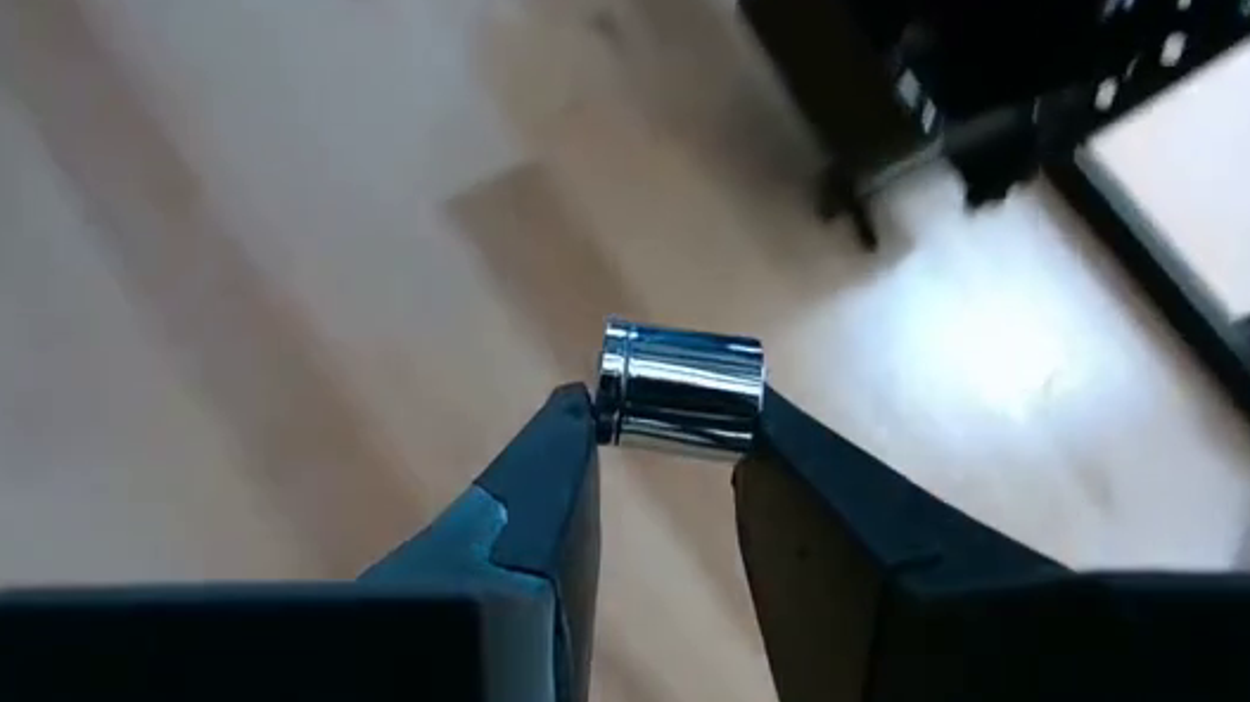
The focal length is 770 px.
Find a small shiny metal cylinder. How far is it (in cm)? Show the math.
Position in the image: (679, 385)
Opposite edges: (598, 380), (763, 402)
Apparent span = sqrt((763 - 598)^2 + (402 - 380)^2) = 166 px
Physical span: about 2.0 cm
Distance = focal length * physical span / apparent span = 770 * 2.0 / 166 = 9.3 cm
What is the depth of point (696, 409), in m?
0.093
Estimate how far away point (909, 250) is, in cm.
33.7
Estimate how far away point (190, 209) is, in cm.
20.9
